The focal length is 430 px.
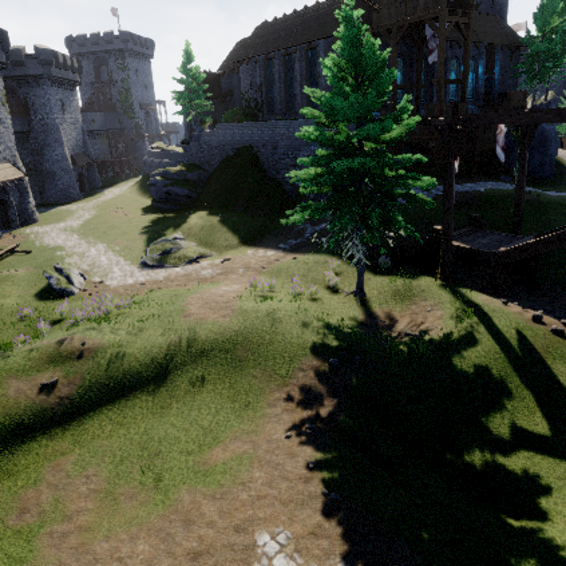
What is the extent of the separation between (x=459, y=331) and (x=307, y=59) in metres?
27.9

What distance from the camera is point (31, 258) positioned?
28.3m

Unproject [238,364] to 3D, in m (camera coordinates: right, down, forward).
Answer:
(-1.47, 2.58, 14.52)

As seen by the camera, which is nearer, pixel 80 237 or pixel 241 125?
pixel 80 237

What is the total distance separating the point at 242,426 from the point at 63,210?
132ft

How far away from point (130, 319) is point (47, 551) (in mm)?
8697

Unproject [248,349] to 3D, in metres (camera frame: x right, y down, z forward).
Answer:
(-1.20, 2.17, 14.93)

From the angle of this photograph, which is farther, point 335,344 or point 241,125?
point 241,125

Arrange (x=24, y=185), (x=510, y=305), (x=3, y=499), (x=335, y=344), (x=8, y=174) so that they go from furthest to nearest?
(x=24, y=185)
(x=8, y=174)
(x=510, y=305)
(x=335, y=344)
(x=3, y=499)

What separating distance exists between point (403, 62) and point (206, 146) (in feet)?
65.3

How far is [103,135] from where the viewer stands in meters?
65.0

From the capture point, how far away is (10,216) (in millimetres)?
36653

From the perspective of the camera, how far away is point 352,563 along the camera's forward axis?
8.54 m

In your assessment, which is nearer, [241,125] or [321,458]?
[321,458]

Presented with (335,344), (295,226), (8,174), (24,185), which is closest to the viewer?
(335,344)

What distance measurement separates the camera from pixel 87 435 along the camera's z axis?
1229 centimetres

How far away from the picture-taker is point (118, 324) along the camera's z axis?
16231 mm

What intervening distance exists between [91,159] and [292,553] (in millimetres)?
57601

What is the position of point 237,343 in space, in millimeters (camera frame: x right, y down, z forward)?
(-1599, 1991, 15211)

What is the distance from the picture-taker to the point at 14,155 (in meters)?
37.0

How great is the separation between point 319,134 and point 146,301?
1067 centimetres

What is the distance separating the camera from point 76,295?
21.9 metres

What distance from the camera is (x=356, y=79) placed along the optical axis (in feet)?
48.1
